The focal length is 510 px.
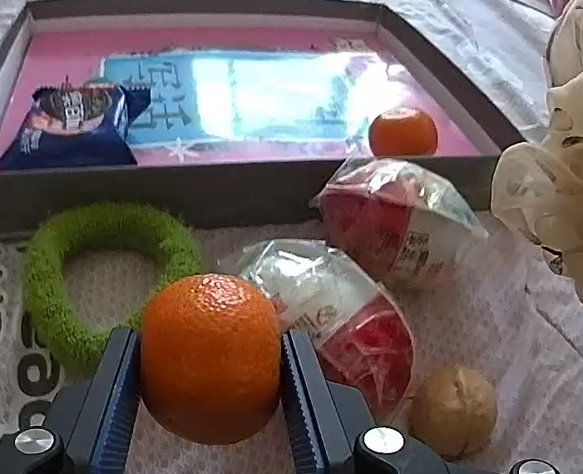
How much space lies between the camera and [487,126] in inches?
12.09

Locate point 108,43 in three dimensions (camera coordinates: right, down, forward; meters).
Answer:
(-0.134, -0.145, 0.346)

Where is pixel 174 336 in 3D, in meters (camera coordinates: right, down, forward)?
(-0.024, 0.021, 0.102)

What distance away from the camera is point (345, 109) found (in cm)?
32.3

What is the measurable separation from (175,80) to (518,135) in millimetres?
218

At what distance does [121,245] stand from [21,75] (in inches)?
7.15

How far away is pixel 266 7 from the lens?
391mm

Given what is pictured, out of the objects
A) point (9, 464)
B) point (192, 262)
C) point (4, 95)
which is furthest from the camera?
point (4, 95)

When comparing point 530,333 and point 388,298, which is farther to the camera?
point 530,333

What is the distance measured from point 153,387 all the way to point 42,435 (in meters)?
0.03

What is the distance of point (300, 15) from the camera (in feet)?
1.32

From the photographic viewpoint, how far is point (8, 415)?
15.0cm

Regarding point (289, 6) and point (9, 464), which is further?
point (289, 6)

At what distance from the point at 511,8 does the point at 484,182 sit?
39.6 cm

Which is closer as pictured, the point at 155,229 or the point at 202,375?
the point at 202,375

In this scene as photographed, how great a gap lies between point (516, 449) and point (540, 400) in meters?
0.03

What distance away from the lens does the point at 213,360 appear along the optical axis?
100 millimetres

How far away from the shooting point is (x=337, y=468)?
7.7cm

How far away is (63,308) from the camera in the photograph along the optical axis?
16.4 centimetres

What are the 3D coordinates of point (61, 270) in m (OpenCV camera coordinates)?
(-0.086, 0.014, 0.180)

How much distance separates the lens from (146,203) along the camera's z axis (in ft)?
0.70

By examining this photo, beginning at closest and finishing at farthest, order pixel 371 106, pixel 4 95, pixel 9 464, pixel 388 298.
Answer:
pixel 9 464
pixel 388 298
pixel 4 95
pixel 371 106

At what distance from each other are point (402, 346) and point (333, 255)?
37mm
